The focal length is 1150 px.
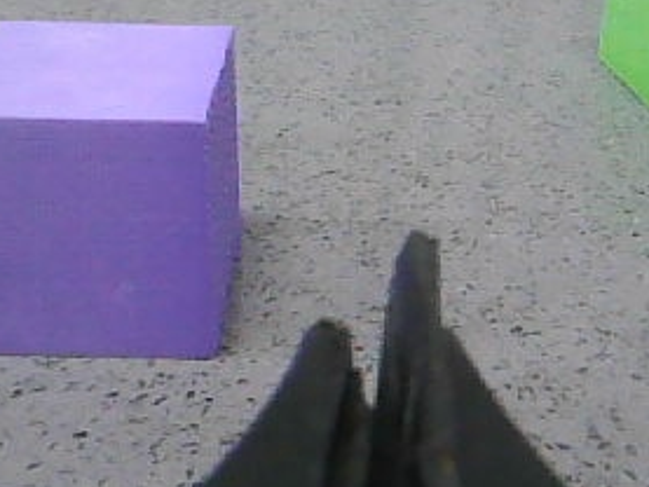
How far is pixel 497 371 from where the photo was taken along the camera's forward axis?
263 mm

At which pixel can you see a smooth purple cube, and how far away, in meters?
(90, 188), 0.247 meters

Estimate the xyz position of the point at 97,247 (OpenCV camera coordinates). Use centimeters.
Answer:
(-4.9, 0.1, 25.4)

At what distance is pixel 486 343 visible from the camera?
27.3 cm

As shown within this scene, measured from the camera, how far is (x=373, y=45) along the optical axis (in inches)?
17.88

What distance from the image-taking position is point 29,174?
0.25 m

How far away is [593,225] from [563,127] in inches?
2.74

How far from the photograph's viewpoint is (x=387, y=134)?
0.38m

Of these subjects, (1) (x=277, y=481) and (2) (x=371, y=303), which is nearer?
(1) (x=277, y=481)

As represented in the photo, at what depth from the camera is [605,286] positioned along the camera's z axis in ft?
0.97

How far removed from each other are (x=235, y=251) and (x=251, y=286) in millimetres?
11

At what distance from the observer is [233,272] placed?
0.29m

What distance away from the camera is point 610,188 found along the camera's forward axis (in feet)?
1.13

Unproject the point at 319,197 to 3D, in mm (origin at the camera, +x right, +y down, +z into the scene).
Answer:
(-1, -13, 337)

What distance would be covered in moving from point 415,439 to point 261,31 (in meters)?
0.38

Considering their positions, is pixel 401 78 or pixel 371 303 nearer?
pixel 371 303

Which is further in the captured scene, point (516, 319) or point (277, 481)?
point (516, 319)

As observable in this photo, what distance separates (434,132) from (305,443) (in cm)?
29.1
